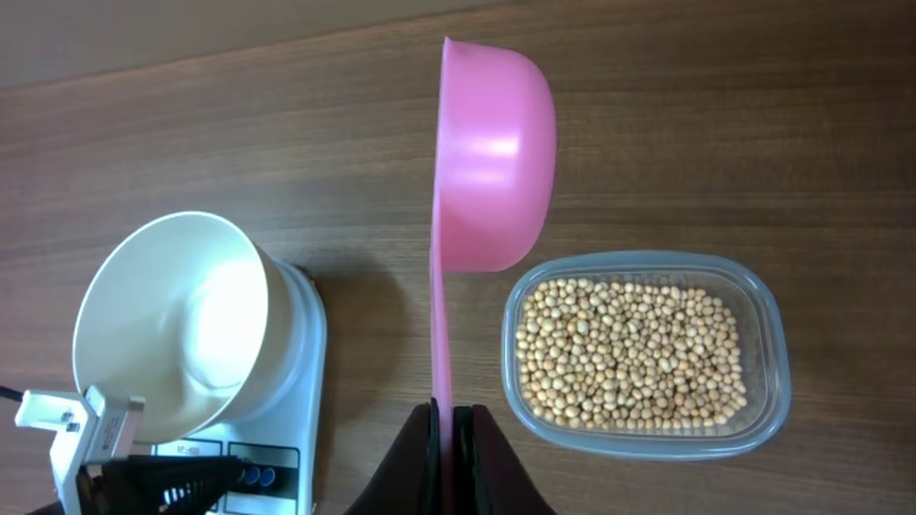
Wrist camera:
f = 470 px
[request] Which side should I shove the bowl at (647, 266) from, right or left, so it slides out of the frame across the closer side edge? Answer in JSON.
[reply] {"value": "left"}
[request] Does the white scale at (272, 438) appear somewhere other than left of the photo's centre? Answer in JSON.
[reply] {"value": "no"}
